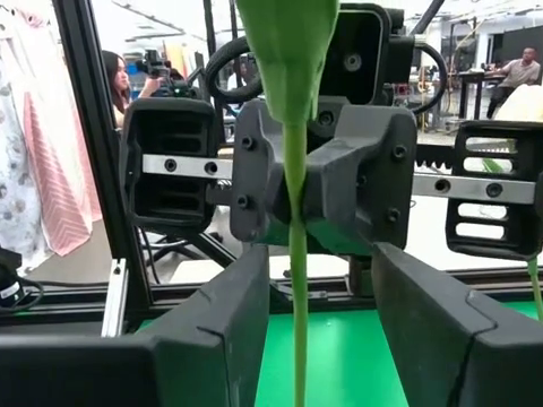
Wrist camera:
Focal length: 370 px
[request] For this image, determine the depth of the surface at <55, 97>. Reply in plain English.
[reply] The surface at <55, 97> is at a depth of 2.89 m.
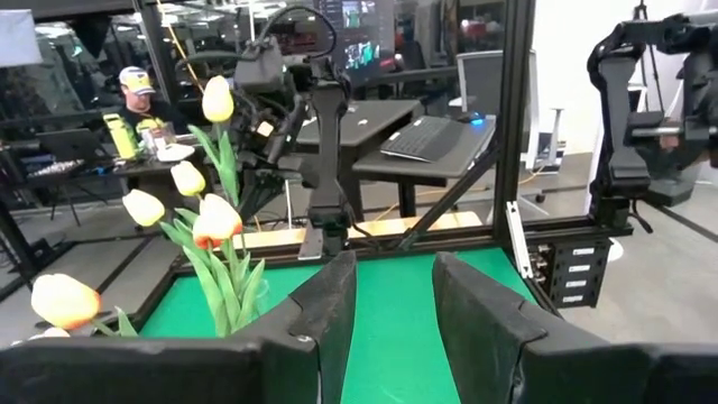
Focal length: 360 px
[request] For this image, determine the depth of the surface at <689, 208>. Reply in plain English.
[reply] The surface at <689, 208> is at a depth of 2.44 m.
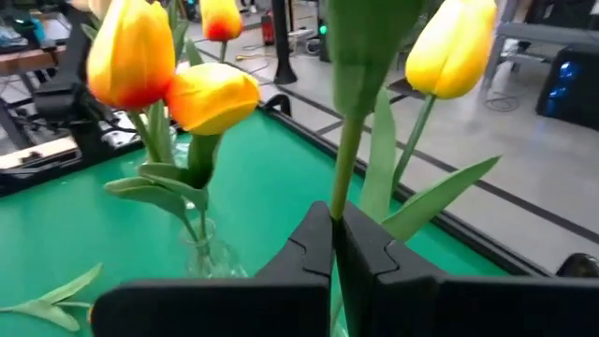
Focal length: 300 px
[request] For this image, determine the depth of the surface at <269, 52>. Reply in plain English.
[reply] The surface at <269, 52> is at a depth of 3.89 m.
